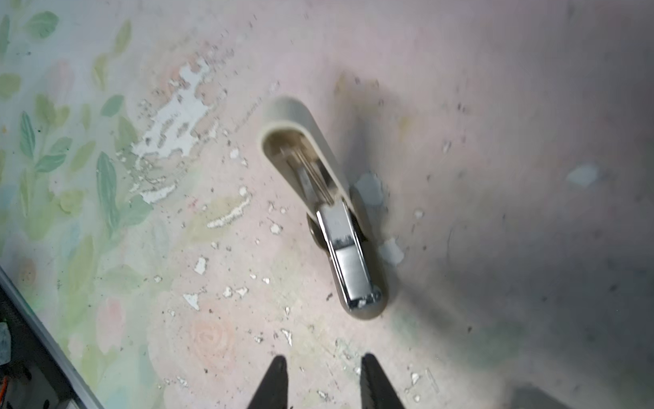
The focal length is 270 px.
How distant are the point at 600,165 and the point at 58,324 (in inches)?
15.58

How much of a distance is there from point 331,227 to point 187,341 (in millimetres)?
137

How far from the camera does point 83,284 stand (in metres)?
0.224

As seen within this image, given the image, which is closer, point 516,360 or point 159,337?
point 516,360

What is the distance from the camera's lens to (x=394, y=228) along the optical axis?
151 millimetres

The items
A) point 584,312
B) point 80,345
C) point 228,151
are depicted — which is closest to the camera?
point 584,312

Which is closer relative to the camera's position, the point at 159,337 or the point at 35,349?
the point at 159,337

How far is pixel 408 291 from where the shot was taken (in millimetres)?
147

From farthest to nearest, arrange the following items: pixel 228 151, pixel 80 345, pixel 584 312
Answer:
1. pixel 80 345
2. pixel 228 151
3. pixel 584 312

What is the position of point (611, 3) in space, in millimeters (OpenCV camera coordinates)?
(130, -86, 130)

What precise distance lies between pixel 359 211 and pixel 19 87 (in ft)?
1.193

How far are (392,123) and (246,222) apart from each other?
10.8 cm

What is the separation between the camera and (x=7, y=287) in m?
0.255

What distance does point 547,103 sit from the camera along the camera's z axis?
13.5cm

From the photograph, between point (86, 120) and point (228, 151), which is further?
point (86, 120)

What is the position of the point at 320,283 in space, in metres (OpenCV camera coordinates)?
(-0.004, 0.045, 0.162)

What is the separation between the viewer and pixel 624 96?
126 mm

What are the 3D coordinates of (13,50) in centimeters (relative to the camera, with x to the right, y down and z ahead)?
(-32.0, -14.7, 27.4)

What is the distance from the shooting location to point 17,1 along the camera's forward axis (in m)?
0.276

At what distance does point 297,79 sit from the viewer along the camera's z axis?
0.175m

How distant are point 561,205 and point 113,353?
0.313 metres

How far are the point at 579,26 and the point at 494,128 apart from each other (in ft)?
0.181

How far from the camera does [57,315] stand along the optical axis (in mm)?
231
